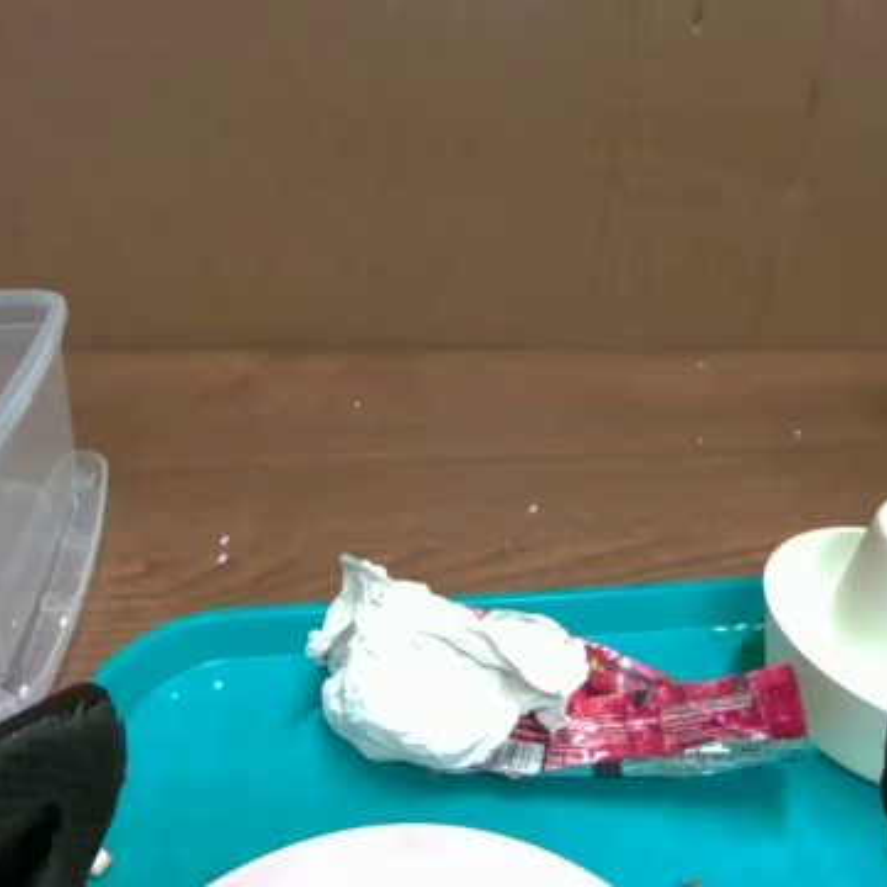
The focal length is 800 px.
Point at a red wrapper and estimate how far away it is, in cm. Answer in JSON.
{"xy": [656, 725], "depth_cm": 28.1}
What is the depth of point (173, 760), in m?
0.281
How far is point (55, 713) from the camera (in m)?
0.083
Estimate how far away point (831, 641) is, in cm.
29.2
